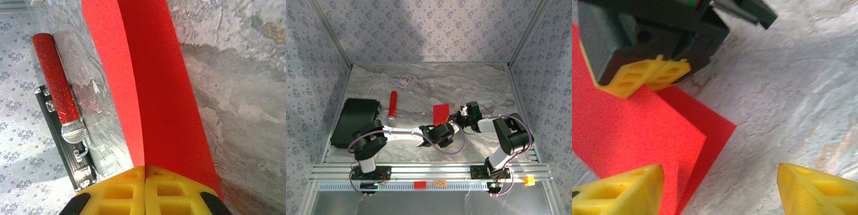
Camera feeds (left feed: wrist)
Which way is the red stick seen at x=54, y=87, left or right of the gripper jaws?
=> left
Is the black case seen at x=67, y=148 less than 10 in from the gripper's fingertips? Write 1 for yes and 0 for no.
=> 0
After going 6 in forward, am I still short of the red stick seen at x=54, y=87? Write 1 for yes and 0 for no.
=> 1
